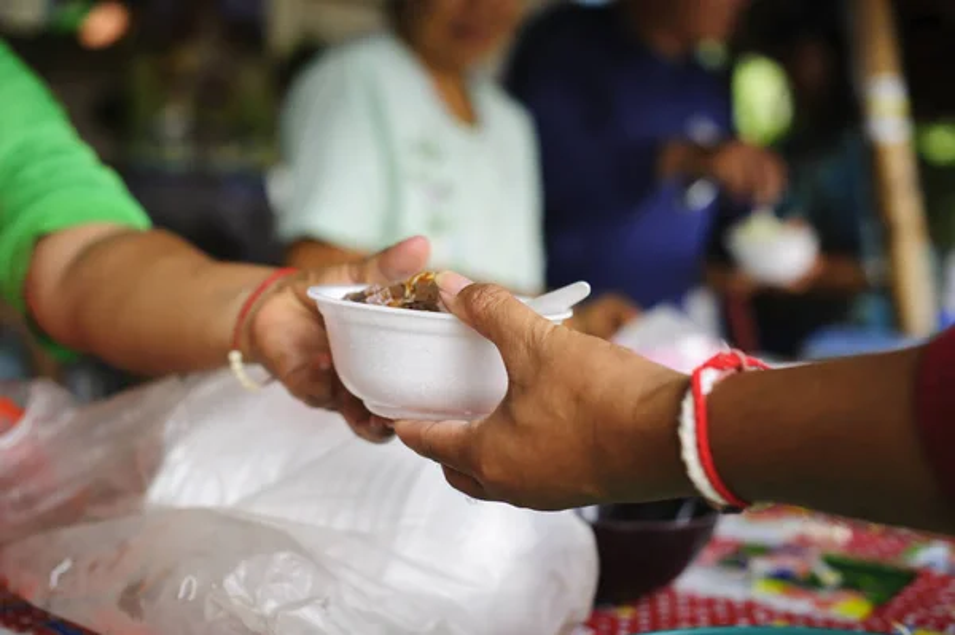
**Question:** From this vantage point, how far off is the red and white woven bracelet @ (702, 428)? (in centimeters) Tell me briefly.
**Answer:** 61.8 cm or so.

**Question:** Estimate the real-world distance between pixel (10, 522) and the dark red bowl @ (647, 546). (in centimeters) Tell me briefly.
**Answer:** 41.4 cm

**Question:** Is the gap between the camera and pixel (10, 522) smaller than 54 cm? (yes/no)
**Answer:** no

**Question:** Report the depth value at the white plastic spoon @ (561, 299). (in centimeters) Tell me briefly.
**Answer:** Roughly 72.0 cm from the viewpoint.

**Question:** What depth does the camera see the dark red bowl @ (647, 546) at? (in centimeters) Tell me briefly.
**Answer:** Roughly 87.7 cm from the viewpoint.

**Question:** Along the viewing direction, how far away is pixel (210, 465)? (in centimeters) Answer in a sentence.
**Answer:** I'd say 89.6 cm.

